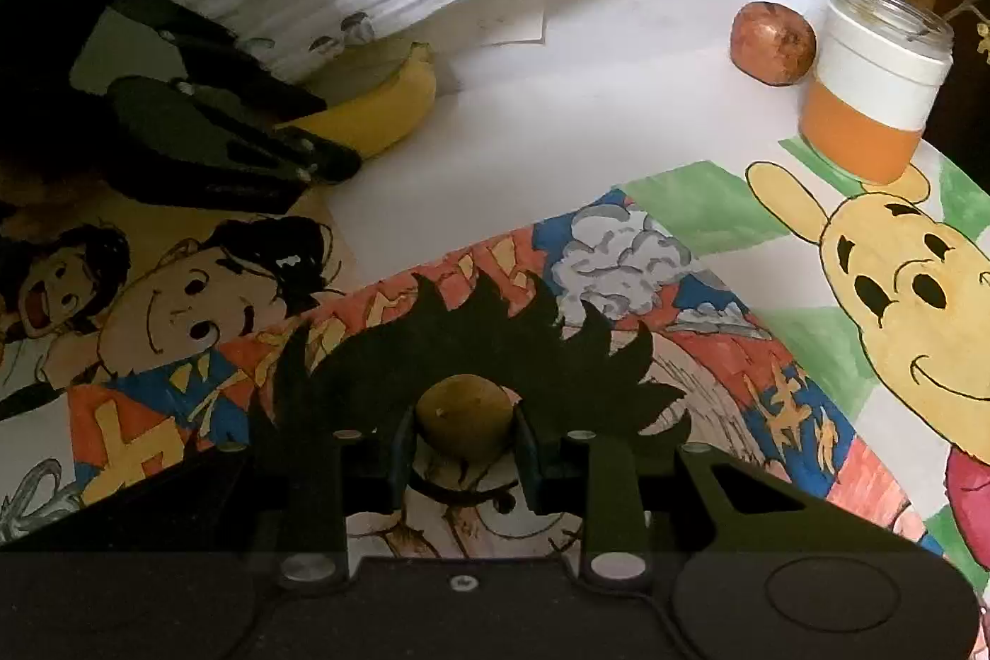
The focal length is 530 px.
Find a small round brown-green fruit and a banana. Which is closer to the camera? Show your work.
Small round brown-green fruit: pixel (463, 413), depth ~ 13.6 cm
Banana: pixel (381, 117), depth ~ 26.4 cm
Comparison: 13.6 < 26.4
Closer: small round brown-green fruit
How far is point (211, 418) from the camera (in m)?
0.17
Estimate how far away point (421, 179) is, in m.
0.26
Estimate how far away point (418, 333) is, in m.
0.20
